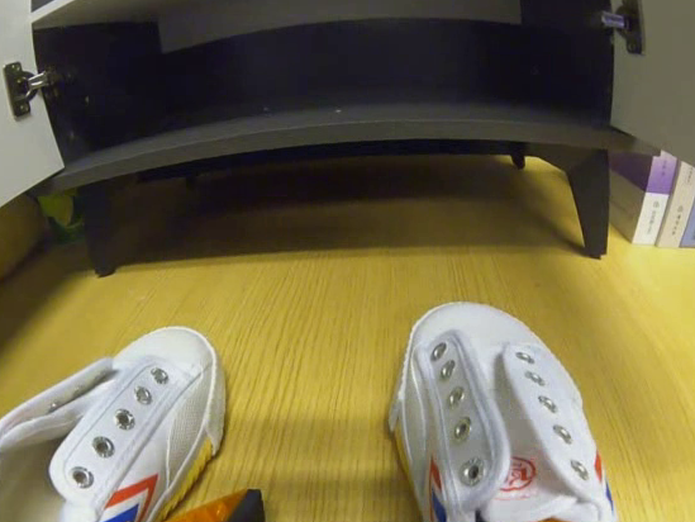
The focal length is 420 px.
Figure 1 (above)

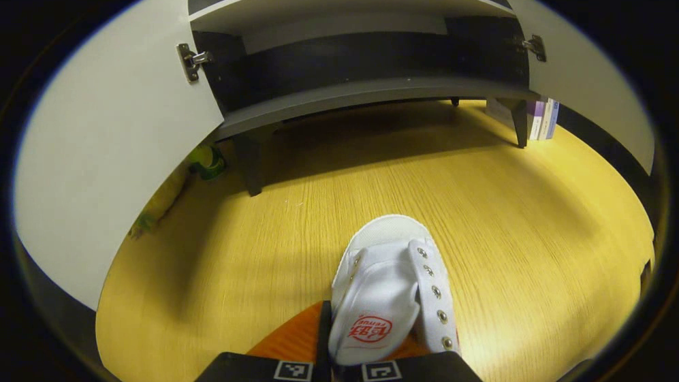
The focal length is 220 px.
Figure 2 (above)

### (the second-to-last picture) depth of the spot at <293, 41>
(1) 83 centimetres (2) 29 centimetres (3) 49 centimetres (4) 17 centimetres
(3)

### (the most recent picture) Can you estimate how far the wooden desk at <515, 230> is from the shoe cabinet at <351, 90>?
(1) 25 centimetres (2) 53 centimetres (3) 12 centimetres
(1)

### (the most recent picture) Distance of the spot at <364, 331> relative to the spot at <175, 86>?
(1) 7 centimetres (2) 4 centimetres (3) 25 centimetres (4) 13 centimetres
(3)

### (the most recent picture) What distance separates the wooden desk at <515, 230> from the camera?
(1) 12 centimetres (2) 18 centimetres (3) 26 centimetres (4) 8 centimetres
(2)

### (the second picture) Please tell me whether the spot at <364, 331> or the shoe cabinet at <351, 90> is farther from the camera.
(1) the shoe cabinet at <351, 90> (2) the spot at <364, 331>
(1)

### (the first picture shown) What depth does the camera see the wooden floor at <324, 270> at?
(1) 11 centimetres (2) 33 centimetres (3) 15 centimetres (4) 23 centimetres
(2)

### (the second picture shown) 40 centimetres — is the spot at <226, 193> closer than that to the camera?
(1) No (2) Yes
(2)

